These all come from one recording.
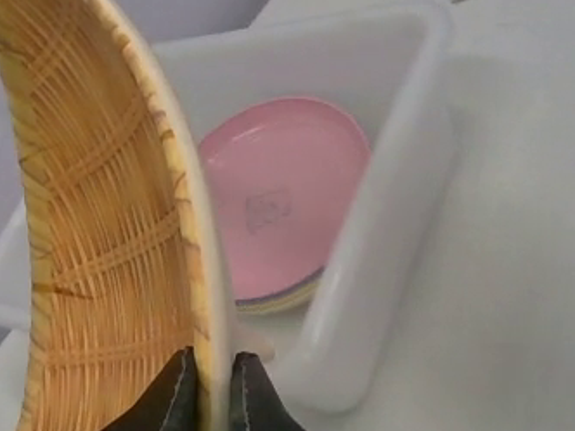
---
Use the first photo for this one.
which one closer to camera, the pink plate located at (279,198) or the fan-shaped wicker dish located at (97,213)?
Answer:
the fan-shaped wicker dish
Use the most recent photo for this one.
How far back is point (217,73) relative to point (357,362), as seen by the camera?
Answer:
18.0 centimetres
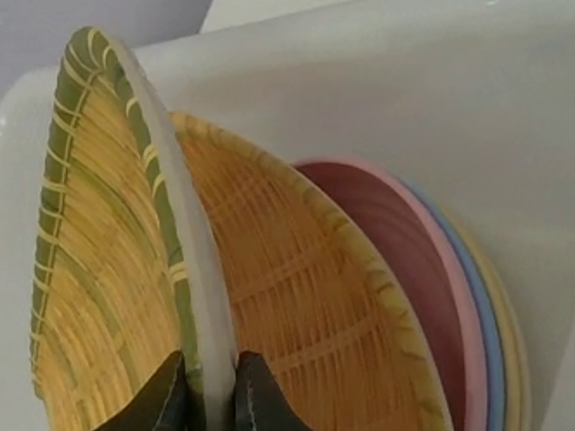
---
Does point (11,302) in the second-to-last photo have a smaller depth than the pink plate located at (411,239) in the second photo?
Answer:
no
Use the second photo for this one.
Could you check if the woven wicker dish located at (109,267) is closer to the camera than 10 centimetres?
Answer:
no
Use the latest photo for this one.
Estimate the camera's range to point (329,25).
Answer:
21.2 centimetres
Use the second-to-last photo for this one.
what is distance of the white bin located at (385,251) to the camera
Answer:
46.8 centimetres
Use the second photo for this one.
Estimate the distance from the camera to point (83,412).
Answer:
22.1 centimetres
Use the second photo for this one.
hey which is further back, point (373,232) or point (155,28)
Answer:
point (155,28)
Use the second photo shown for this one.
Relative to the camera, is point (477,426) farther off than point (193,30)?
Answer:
no
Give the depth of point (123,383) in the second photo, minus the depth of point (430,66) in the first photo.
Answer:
-25.4 centimetres
